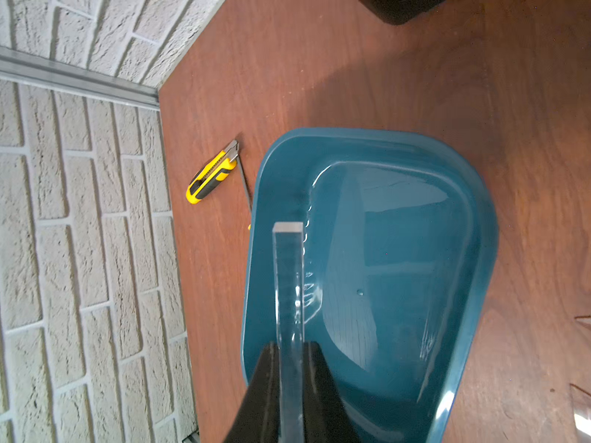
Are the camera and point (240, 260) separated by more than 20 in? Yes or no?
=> No.
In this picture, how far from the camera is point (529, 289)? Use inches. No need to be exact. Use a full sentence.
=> The depth of point (529, 289) is 6 in.
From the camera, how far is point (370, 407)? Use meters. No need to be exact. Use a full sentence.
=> The distance between the lens and point (370, 407) is 0.22 m.
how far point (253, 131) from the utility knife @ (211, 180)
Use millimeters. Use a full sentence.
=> Point (253, 131) and the utility knife @ (211, 180) are 101 mm apart.
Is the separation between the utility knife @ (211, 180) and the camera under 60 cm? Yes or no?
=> Yes.
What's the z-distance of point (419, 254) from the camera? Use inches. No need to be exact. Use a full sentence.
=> Point (419, 254) sits 7 in from the camera.
